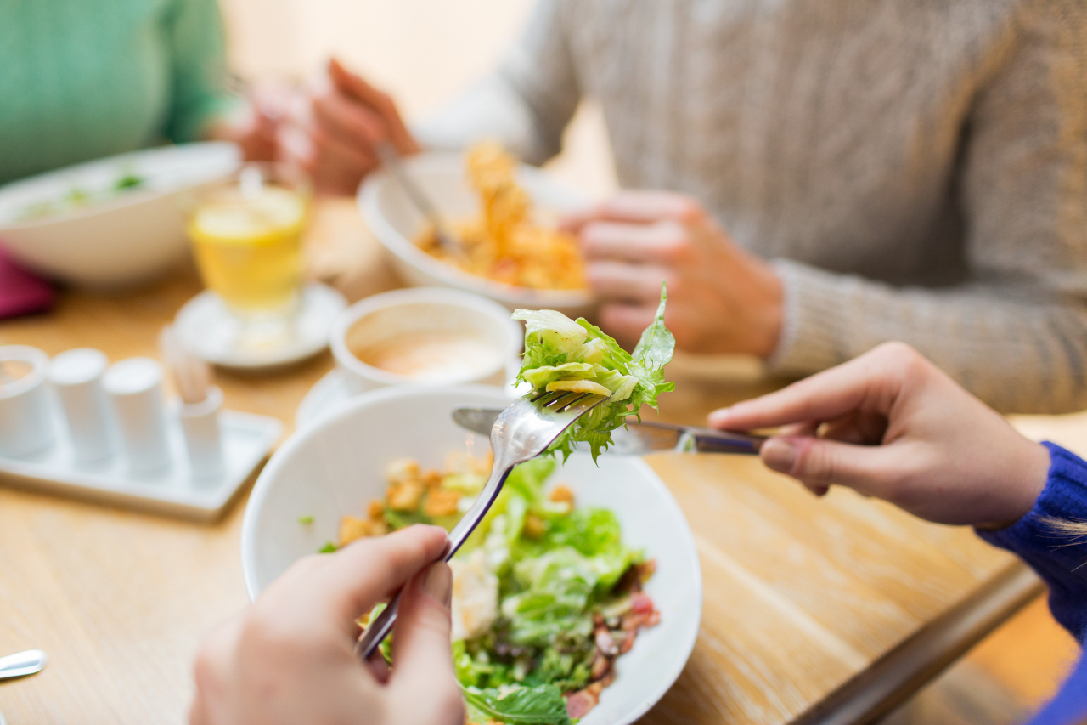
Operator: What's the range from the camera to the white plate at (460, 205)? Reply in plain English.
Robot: The white plate at (460, 205) sits about 80.6 cm away.
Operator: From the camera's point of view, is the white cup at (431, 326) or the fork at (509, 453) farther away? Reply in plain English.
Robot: The white cup sits farther back.
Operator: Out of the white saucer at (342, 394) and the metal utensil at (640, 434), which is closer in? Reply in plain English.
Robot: Pretty sure it's the metal utensil.
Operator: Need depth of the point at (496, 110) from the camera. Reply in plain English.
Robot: Approximately 87.7 cm.
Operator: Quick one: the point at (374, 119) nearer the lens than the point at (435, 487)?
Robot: No.
